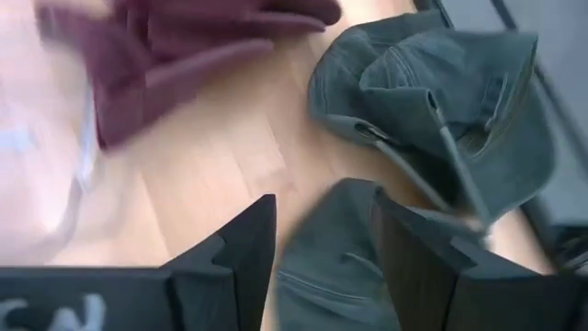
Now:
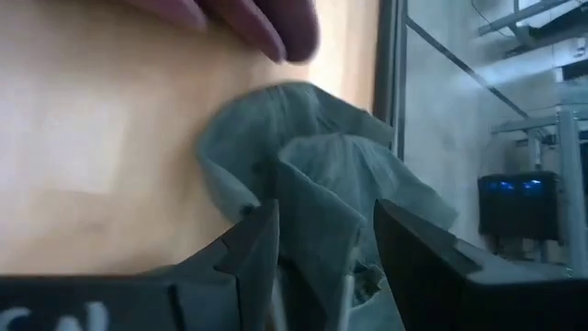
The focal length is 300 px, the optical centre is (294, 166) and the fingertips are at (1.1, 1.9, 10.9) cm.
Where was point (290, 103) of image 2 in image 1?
[348, 49]
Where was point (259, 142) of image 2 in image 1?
[343, 87]
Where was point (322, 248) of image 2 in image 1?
[418, 123]
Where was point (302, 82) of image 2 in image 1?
[347, 29]
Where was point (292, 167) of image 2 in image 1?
[371, 89]
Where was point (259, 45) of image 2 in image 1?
[307, 32]
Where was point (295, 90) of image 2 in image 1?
[344, 39]
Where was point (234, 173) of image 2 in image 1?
[340, 113]
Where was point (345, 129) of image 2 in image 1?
[398, 37]
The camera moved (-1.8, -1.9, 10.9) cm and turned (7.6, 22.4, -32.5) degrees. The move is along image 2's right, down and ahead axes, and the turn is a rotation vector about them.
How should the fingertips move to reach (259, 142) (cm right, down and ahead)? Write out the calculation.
Match in image 1: (343, 87)
Lens distortion: small, but the parallax is too slight for a reliable depth
Depth by eye ≈ 24.3 cm
Right of the camera = (x − centre x) × depth / focal length = (259 − 294) × 24.3 / 300 = -2.8 cm
Down from the camera = (y − centre y) × depth / focal length = (142 − 166) × 24.3 / 300 = -1.9 cm
Offset = (right, down, depth) − fingertips = (-2.8, -1.9, 24.3) − (1.1, 1.9, 10.9) = (-3.9, -3.8, 13.4) cm
If I closed now, would that point be between the fingertips? no
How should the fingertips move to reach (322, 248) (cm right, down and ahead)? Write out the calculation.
Match in image 1: (418, 123)
Lens distortion: small
Corrected for the turn = (418, 123) rotated by (-7.6, -22.4, 32.5) degrees = (293, 200)
Disparity in y = 200 − 248 = -48 px
Pixels from centre = 200 − 166 = 34 px
Depth = (focal length × move down − pixels from centre × move ahead) / disparity = (300 × (-1.9) − 34 × 10.9) / (-48) = (-570 − 370.6) / (-48) = -940.6 / (-48) = 19.6 cm
Right of the camera = (x − centre x) × depth / focal length = (322 − 294) × 19.6 / 300 = 1.8 cm
Down from the camera = (y − centre y) × depth / focal length = (248 − 166) × 19.6 / 300 = 5.4 cm
Offset = (right, down, depth) − fingertips = (1.8, 5.4, 19.6) − (1.1, 1.9, 10.9) = (0.7, 3.5, 8.7) cm
If I closed now, would that point be between the fingertips? no
